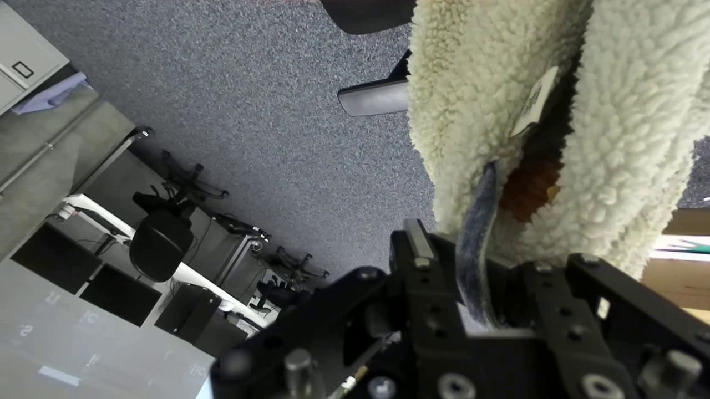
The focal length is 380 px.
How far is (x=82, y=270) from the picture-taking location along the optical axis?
3.061 metres

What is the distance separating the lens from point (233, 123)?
2.496 metres

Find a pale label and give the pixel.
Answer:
[535, 102]

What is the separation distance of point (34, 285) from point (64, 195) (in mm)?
875

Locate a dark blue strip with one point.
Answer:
(474, 244)

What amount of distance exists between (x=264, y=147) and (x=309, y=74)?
2.793 feet

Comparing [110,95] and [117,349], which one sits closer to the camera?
[110,95]

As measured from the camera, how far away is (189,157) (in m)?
3.151

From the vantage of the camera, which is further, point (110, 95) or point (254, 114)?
point (110, 95)

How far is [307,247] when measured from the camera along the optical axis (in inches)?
145.60

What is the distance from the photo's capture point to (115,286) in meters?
3.225

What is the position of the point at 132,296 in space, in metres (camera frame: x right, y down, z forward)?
(-1.896, 0.858, 3.328)

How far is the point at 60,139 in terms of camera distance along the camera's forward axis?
278.2cm

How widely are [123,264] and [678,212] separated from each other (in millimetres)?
3866

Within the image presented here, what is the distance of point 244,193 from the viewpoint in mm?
3289

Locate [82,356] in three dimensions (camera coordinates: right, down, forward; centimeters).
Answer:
(-234.2, 138.1, 333.5)

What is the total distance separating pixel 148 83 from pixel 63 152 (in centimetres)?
93.1

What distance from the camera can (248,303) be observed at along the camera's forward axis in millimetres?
4178

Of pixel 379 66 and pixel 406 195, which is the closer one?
pixel 379 66
